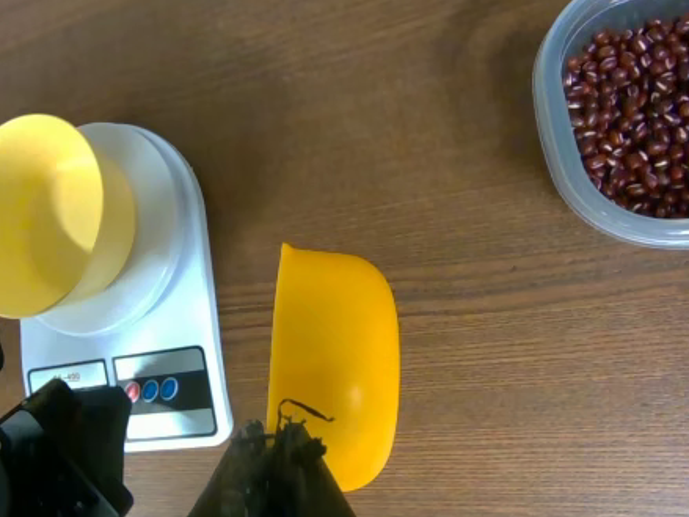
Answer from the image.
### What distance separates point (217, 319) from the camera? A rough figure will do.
approximately 31 cm

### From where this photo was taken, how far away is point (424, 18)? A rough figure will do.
approximately 32 cm

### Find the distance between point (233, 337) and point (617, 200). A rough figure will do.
approximately 22 cm

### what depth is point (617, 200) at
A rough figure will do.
approximately 24 cm

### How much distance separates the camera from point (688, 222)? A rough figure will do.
approximately 21 cm

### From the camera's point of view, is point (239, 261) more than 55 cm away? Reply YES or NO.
NO

